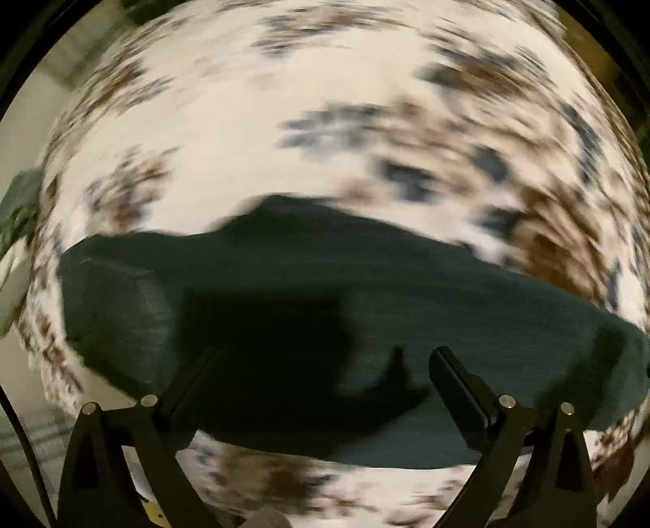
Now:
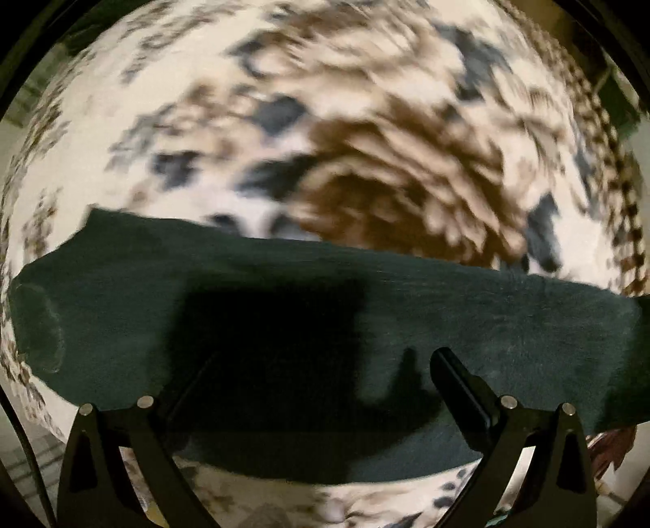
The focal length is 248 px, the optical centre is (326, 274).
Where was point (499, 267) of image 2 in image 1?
[595, 305]
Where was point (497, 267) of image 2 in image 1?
[594, 305]
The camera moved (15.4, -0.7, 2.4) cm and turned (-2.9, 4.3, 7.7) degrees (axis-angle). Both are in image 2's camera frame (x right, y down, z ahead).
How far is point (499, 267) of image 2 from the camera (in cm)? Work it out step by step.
Match in image 1: (595, 305)
Lens distortion: too large to triangulate
Estimated depth ~ 13.2 cm
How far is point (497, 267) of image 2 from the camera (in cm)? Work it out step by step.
Match in image 1: (594, 305)
Lens distortion: too large to triangulate
Estimated depth ~ 13.2 cm
